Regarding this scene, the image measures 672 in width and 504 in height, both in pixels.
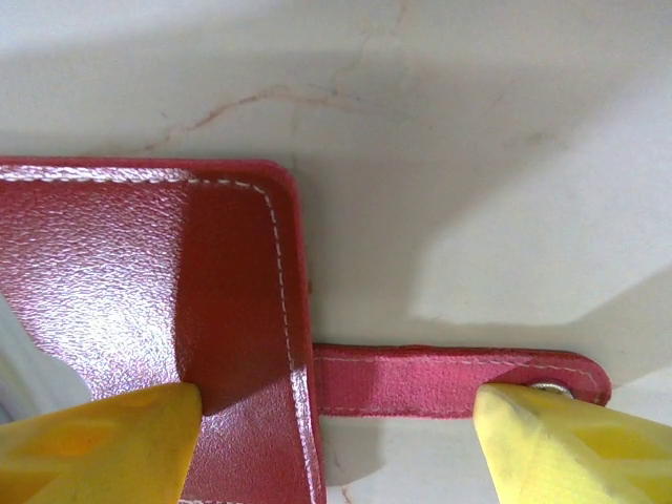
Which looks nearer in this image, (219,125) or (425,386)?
(219,125)

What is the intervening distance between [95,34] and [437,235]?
58 millimetres

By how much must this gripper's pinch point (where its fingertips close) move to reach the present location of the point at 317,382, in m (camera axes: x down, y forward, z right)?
(-0.006, -0.007, -0.005)

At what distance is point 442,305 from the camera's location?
0.076 meters

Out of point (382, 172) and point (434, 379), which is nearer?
point (382, 172)

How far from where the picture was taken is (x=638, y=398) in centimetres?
8.6

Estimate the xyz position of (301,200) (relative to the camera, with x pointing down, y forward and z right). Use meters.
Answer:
(-0.008, 0.067, -0.005)

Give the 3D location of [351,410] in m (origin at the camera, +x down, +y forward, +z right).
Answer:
(0.035, 0.092, 0.004)

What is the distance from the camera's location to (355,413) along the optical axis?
0.092m

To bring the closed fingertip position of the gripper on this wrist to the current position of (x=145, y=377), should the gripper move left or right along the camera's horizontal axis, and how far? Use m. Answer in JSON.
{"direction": "left", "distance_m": 0.043}

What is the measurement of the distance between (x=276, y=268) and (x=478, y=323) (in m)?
0.039

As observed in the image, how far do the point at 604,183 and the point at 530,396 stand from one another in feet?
0.140

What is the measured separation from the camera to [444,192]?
0.064 meters

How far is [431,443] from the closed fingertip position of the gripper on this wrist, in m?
0.026

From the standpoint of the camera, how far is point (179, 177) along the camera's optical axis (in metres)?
0.064

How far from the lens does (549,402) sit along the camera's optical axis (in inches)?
3.04

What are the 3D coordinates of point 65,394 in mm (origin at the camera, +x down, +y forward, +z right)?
(34, 97, -64)

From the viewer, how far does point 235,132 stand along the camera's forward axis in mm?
61

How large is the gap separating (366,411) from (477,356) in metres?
0.028

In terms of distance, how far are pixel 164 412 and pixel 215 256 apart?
0.103ft

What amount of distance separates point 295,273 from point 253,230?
0.035 ft

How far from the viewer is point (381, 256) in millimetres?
71

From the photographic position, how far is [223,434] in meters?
0.099

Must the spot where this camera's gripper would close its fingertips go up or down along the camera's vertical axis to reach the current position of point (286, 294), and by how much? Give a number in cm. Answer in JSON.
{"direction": "up", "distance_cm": 2.6}
